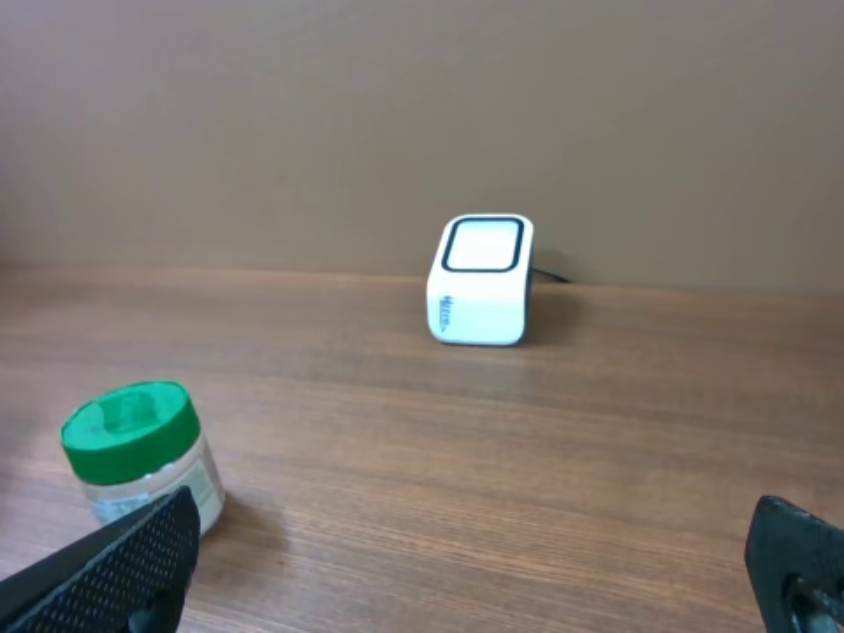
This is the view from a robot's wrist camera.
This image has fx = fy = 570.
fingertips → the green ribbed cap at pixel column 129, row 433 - 27.2 cm
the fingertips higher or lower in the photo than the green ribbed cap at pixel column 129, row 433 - lower
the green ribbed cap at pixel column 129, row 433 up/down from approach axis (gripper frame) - 10.9 cm down
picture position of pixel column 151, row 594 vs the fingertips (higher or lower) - lower
